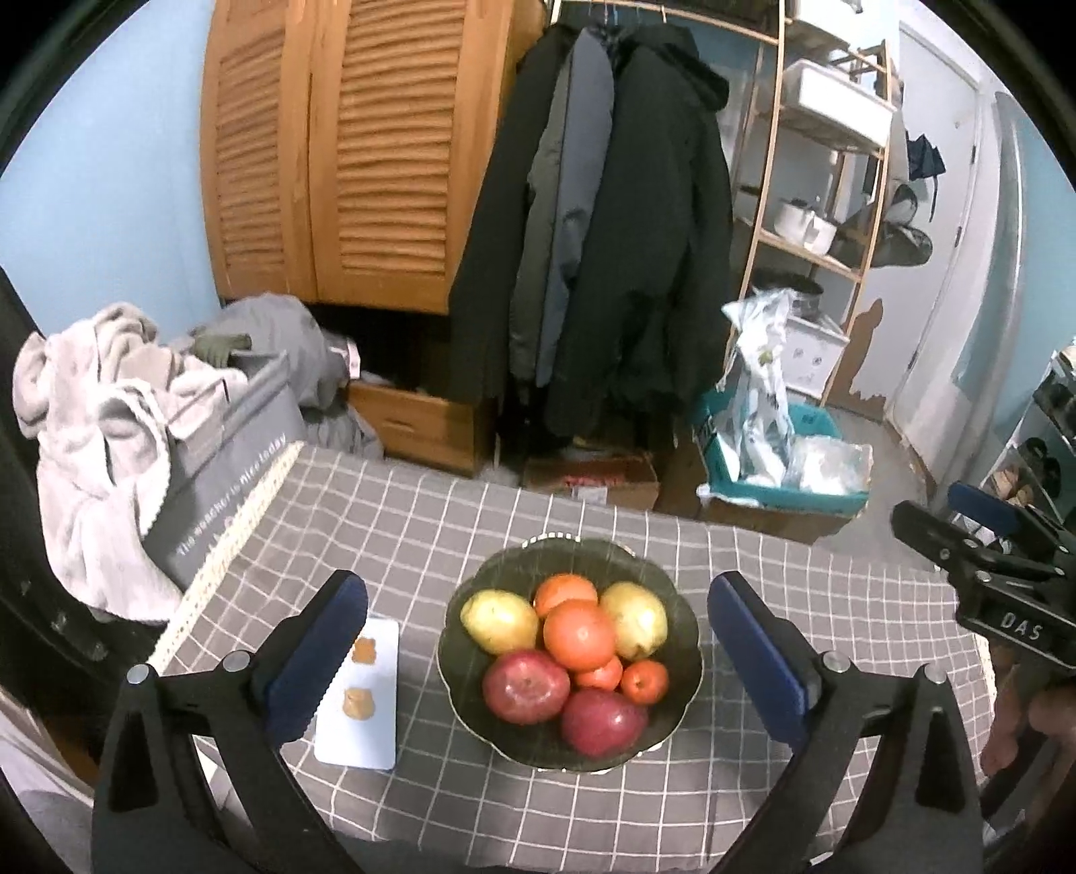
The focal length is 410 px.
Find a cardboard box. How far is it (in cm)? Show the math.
Position in the image: (625, 483)
Edge pixels: (525, 465), (660, 486)
Apparent size = sqrt((660 - 525)**2 + (486 - 465)**2) = 137 px
Real size ~ 30.1 cm
Depth = focal length * real size / apparent size = 410 * 30.1 / 137 = 90.1 cm
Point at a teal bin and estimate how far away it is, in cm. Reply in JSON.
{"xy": [808, 420], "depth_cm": 78.9}
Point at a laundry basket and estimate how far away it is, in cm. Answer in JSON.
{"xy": [226, 456], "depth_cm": 40.3}
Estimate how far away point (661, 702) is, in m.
0.309
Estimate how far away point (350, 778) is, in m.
0.243
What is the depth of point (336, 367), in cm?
76.3
